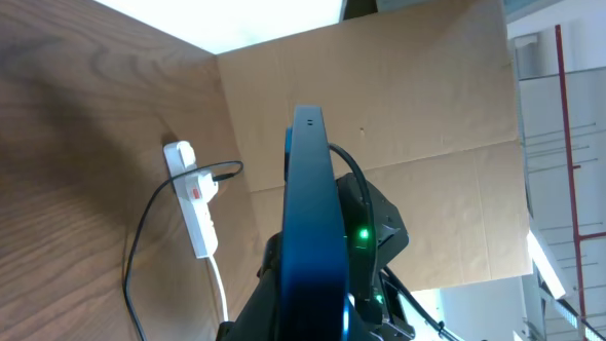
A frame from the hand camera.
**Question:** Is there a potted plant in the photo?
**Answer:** No, there isn't.

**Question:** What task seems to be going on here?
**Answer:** Possibly plugging in or unplugging a cable.

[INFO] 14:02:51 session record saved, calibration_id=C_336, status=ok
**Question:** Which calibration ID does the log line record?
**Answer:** The log line records calibration ID C_336.

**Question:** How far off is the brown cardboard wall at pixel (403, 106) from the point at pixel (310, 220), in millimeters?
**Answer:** About 892 mm apart.

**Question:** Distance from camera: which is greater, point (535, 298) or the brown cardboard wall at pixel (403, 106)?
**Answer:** My answer is point (535, 298).

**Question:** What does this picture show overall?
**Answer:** A fisheye view of a wooden surface with a white power strip and cables, a tan cardboard-like panel beside it, and dark gripper hardware with green lights in front.

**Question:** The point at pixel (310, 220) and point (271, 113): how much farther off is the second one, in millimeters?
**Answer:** 864 mm.

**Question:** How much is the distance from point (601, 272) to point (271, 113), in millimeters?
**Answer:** They're about 3671 mm apart.

